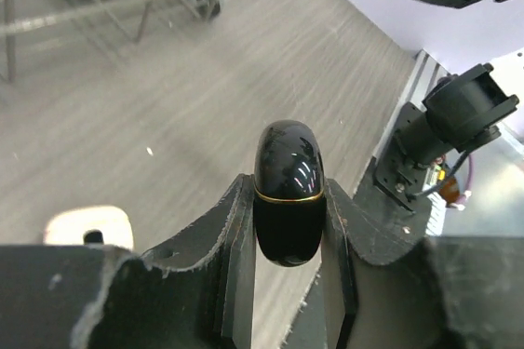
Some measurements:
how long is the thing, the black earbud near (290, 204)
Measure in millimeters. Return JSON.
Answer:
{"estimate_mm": 50}
